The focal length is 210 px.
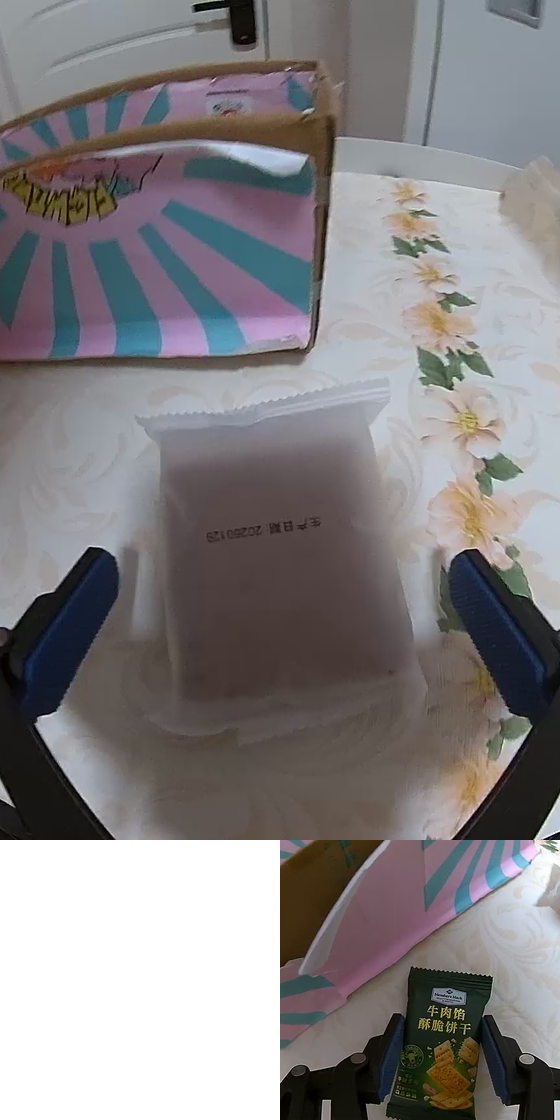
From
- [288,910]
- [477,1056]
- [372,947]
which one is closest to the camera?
[288,910]

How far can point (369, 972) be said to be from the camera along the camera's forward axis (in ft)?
0.468

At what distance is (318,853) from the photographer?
6.1cm

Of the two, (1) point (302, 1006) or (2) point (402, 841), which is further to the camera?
(1) point (302, 1006)

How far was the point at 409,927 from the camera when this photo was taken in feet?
0.462

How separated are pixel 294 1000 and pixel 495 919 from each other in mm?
162

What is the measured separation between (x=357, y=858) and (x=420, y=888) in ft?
0.163

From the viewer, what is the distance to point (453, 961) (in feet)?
0.498

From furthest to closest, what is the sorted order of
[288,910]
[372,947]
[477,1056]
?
[372,947] → [477,1056] → [288,910]

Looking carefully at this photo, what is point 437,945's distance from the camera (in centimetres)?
15.7

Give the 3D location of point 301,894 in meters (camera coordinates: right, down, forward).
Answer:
(-0.049, -0.033, 0.069)

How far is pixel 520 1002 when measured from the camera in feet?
0.446

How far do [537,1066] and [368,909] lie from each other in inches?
4.18

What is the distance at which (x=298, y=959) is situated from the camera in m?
0.091

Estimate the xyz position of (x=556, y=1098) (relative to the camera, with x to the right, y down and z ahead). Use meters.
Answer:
(0.052, 0.049, 0.060)

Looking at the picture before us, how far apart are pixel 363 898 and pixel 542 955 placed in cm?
13.9

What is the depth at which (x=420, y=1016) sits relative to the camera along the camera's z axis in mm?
117

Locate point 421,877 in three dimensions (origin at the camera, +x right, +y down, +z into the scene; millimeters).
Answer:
(0, -59, 110)

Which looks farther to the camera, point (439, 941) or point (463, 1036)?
point (439, 941)

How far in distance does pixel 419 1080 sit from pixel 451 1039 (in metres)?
0.030

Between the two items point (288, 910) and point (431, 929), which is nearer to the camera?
point (288, 910)

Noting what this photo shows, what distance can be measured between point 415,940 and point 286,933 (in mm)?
94

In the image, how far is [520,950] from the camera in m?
0.150
